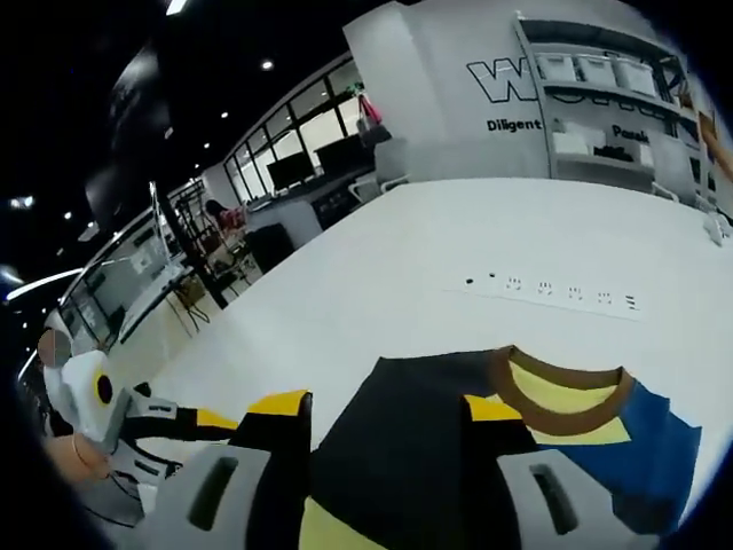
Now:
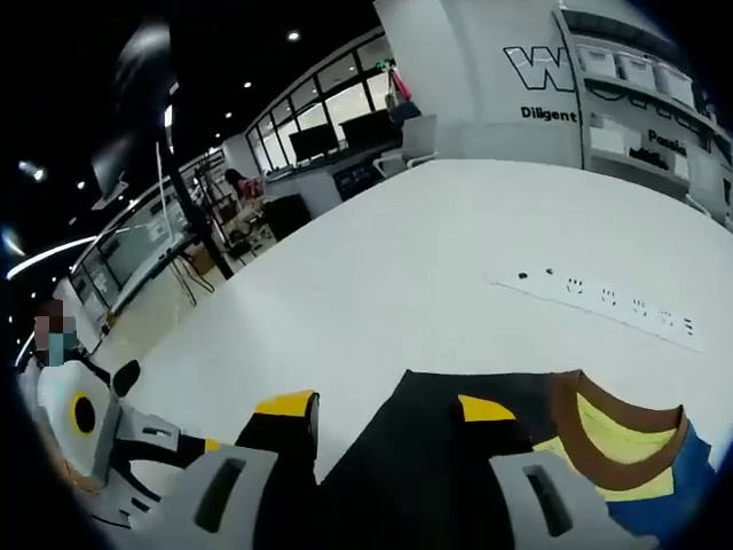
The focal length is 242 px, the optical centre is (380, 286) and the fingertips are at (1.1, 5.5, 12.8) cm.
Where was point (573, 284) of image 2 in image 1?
[512, 283]
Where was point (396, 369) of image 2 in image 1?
[372, 359]
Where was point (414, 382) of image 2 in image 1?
[385, 366]
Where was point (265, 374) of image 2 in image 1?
[261, 382]
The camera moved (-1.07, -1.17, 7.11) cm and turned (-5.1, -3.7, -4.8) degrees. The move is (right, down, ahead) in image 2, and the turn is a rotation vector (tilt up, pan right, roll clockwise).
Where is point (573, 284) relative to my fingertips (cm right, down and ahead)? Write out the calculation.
In image 1: (512, 283)
Lens distortion: too large to triangulate
Depth by eye ≈ 19.1 cm
Right of the camera ≈ 19.9 cm
Down from the camera ≈ -0.2 cm
Offset = (right, down, depth) − fingertips = (19.9, -0.2, 19.1) − (1.1, 5.5, 12.8) = (18.8, -5.7, 6.3) cm
Between the fingers? no
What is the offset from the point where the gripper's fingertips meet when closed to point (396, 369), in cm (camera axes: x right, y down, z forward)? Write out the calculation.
In image 1: (372, 359)
Lens distortion: small
Without the rotation = (372, 359) rotated by (5.1, 3.7, 4.8) degrees = (383, 336)
Disparity in y = 336 − 369 = -33 px
Pixels from centre = 336 − 286 = 50 px
Depth = (focal length × move down − pixels from centre × move ahead) ÷ disparity = (242 × (-1.17) − 50 × 7.11) ÷ (-33) = (-283.14 − 355.5) ÷ (-33) = -638.64 ÷ (-33) = 19.4 cm
Right of the camera ≈ 1.4 cm
Down from the camera ≈ 6.9 cm
Offset = (right, down, depth) − fingertips = (1.4, 6.9, 19.4) − (1.1, 5.5, 12.8) = (0.3, 1.4, 6.6) cm
Between the fingers? no
